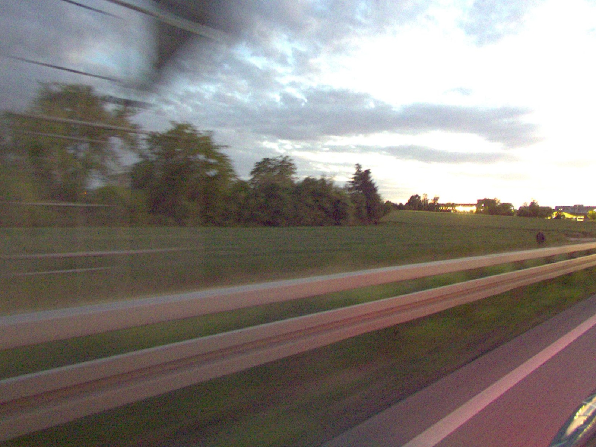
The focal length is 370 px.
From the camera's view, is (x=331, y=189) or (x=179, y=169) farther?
(x=331, y=189)

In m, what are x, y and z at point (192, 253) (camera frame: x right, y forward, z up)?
(-4.11, 14.31, -1.12)

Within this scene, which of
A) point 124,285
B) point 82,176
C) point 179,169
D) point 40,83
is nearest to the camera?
point 40,83

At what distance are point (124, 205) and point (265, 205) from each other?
15719 millimetres

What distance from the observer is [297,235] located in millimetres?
26461

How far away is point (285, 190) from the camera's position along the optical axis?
148ft

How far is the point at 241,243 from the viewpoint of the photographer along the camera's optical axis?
18.6 metres

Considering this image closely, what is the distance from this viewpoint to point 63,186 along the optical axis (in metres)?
36.7

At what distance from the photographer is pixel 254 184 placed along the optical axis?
59833 millimetres

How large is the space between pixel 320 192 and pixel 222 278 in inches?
1456

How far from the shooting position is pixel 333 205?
51.2m

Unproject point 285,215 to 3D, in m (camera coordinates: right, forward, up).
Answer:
(-1.50, 44.23, 0.93)

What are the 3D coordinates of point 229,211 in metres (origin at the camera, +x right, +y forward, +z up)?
(-7.43, 40.18, 1.32)

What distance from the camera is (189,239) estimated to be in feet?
68.0

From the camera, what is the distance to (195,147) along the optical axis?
38122mm

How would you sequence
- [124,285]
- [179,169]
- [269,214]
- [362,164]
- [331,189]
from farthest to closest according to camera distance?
[362,164] → [331,189] → [269,214] → [179,169] → [124,285]

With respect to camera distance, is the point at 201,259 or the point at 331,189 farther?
the point at 331,189

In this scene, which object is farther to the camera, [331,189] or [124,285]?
[331,189]

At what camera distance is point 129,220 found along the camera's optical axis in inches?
1285

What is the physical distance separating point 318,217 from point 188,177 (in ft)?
59.2

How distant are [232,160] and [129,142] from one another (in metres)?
12.4

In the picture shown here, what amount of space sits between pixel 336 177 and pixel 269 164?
65.7 feet

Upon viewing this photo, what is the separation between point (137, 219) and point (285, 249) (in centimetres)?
2174
